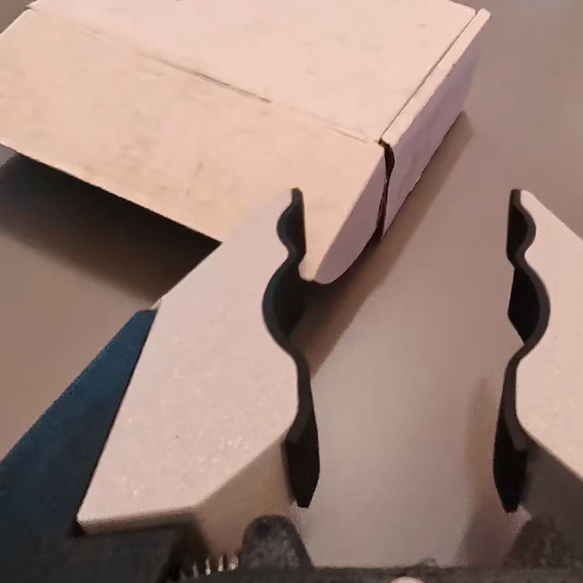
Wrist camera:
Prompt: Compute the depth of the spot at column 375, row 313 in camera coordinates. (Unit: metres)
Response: 0.199

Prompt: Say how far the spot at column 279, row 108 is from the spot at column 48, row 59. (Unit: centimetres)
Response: 8.7

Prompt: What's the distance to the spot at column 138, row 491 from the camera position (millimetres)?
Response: 72

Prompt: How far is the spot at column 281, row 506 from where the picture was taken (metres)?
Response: 0.081

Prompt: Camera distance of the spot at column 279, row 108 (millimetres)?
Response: 182

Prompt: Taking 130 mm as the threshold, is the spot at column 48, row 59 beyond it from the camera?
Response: yep

